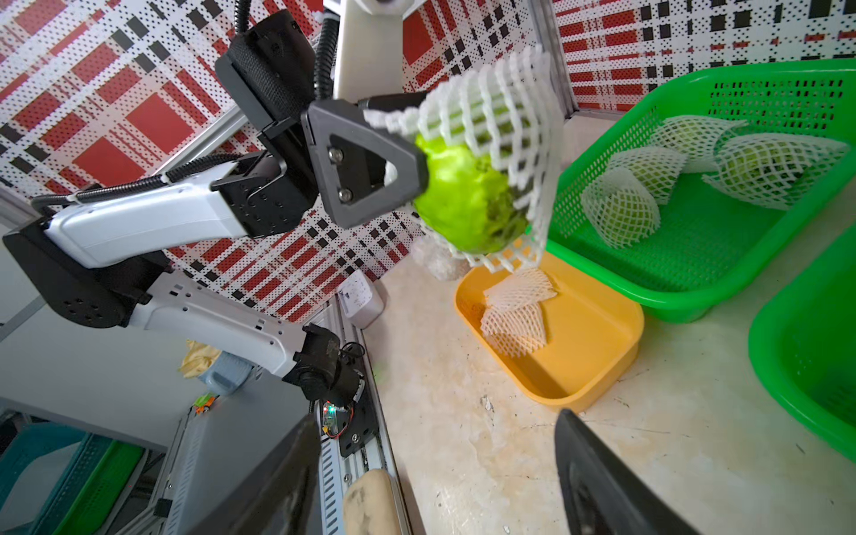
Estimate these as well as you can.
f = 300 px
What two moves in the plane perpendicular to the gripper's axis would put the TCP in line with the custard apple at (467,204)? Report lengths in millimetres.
14 to the right and 53 up
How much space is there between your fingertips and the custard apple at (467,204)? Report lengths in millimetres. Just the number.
79
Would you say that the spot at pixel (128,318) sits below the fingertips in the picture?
no
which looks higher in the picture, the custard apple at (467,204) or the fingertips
the custard apple at (467,204)
